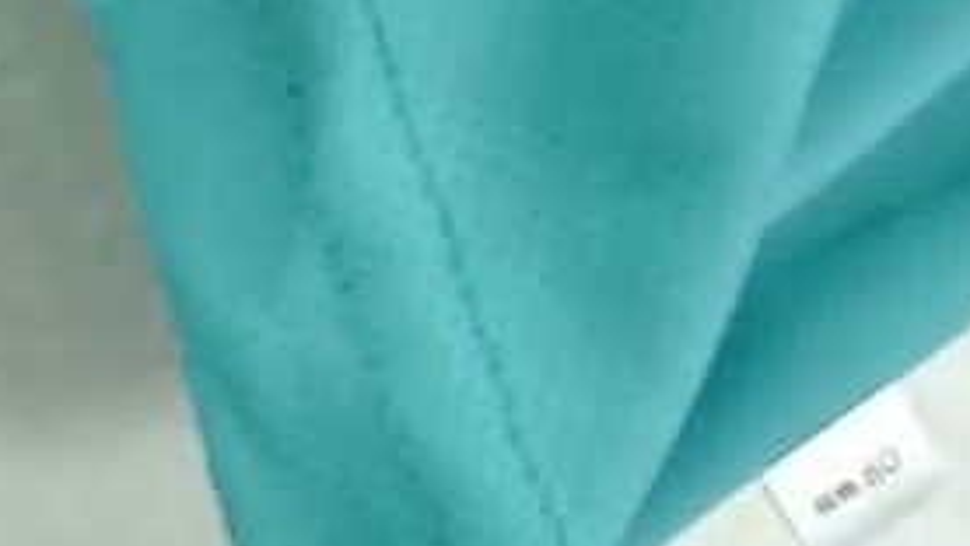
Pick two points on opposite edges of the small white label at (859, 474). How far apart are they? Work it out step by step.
Real span ≈ 1.9 cm
Opposite edges: (789, 524), (927, 428)
Apparent span = sqrt((927 - 789)^2 + (524 - 428)^2) = 168 px
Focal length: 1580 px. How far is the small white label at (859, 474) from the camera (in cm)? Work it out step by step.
Depth = focal length * real span / apparent span = 1580 * 1.9 / 168 = 17.9 cm
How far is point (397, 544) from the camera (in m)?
0.109
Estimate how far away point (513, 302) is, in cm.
10.7
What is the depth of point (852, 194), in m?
0.134
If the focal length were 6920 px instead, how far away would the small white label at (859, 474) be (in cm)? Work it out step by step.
Depth = focal length * real span / apparent span = 6920 * 1.9 / 168 = 78.3 cm
